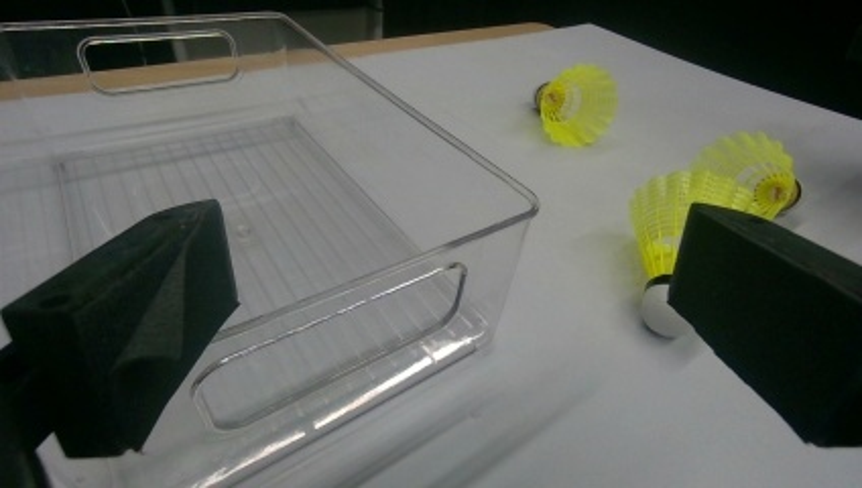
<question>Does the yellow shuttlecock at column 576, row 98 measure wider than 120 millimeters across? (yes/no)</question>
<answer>no</answer>
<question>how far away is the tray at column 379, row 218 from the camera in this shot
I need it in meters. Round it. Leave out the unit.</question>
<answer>0.26</answer>
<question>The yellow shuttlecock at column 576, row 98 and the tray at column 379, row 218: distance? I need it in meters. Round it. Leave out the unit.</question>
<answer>0.21</answer>
